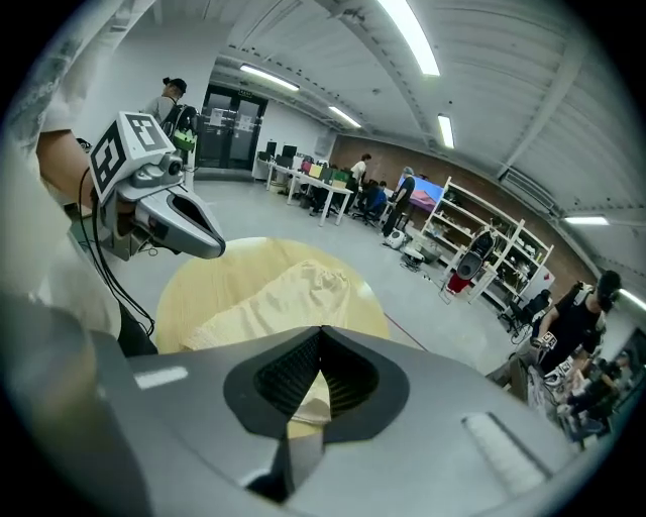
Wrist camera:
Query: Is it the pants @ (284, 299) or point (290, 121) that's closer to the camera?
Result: It's the pants @ (284, 299).
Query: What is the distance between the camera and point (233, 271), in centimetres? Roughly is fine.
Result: It's about 40 centimetres away.
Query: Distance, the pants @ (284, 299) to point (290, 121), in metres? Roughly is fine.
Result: It comes to 6.05 metres.
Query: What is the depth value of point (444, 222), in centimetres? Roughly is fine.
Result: Roughly 323 centimetres from the viewpoint.
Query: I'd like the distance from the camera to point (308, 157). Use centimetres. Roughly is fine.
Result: Point (308, 157) sits about 304 centimetres away.
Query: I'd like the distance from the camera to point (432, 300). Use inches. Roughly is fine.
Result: Somewhere near 75 inches.
